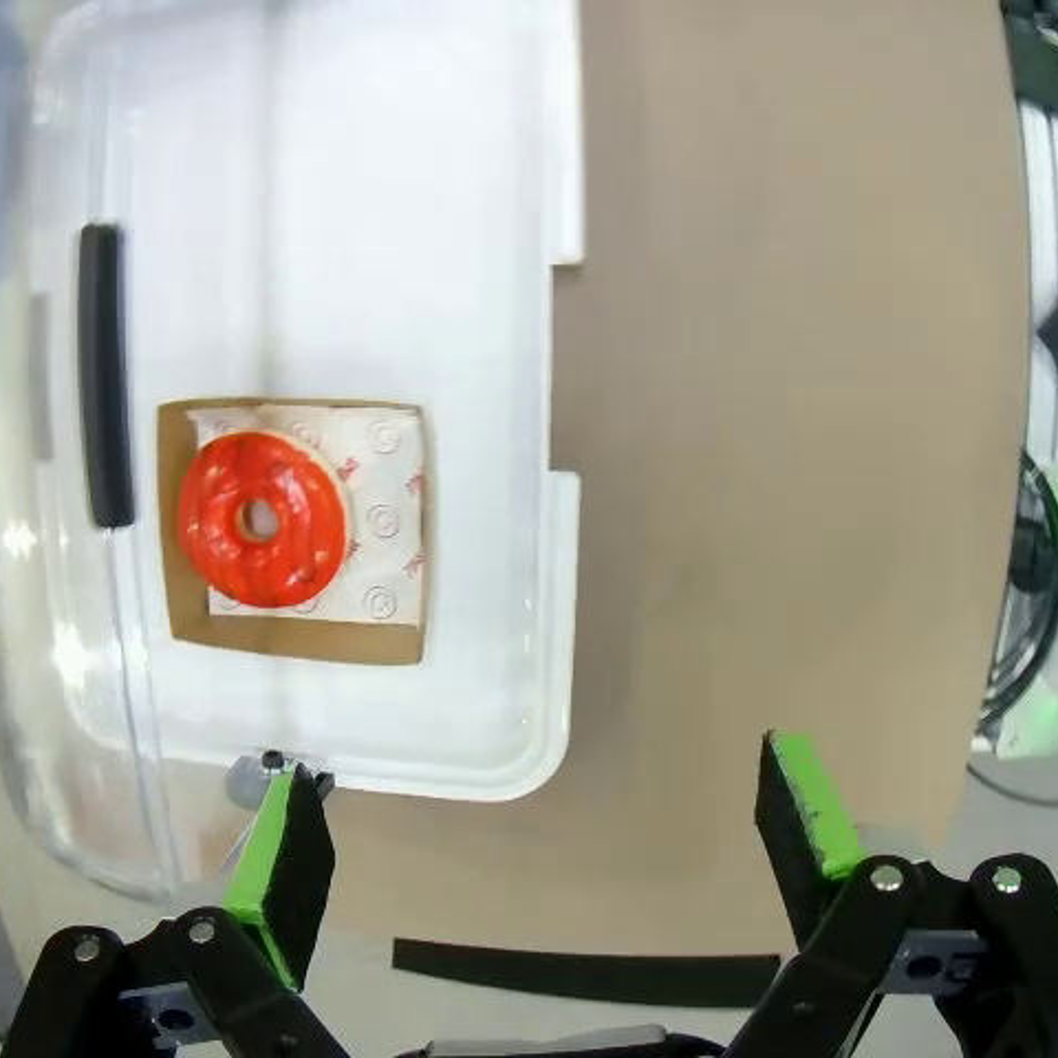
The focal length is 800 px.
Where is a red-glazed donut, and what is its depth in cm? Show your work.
Location: (281, 567)
Edge pixels: (263, 433), (263, 607)
Span in the image = 607 - 433 = 174 px
Actual span: about 8.8 cm
Depth = focal length * actual span / span in the image = 800 * 8.8 / 174 = 40.5 cm
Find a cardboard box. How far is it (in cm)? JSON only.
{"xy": [325, 640], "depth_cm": 41.6}
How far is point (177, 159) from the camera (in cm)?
38.7
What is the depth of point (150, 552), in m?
0.437
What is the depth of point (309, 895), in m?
0.123
